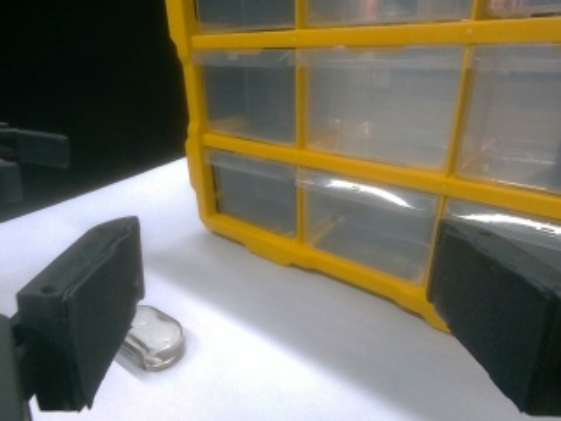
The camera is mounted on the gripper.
the tin at (151,341) depth value (cm) ... 27.3
the point at (97,344) distance from lens (cm) ... 6.9
front-most of the point at (425,37), the point at (225,46) ... point at (425,37)
distance the point at (97,344) to the tin at (151,341) (cm) ... 22.5
the point at (181,92) camera depth (cm) ... 67.4
farther from viewpoint the point at (509,130) vs the point at (55,183) ... point at (55,183)
estimated depth of the point at (393,69) (cm) ... 26.5
